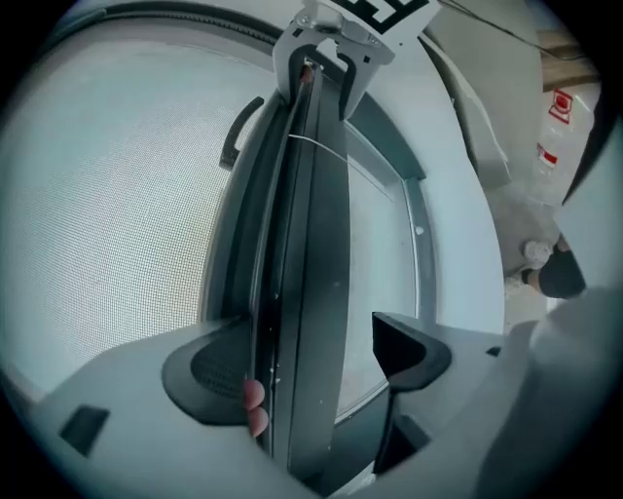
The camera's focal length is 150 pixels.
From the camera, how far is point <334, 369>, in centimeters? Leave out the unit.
13.4
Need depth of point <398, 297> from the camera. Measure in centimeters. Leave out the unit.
46.2
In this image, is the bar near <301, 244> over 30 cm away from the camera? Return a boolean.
False
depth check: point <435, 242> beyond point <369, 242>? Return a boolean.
True
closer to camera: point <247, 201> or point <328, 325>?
point <247, 201>
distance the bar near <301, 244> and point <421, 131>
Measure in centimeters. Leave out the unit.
74.0
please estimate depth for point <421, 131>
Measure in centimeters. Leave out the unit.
43.1
